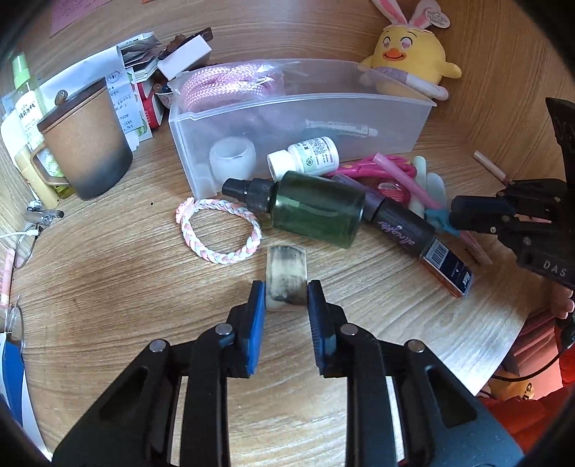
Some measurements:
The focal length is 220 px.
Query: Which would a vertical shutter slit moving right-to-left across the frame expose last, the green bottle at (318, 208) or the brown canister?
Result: The brown canister
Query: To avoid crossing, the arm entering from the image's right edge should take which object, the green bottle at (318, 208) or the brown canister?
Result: The green bottle
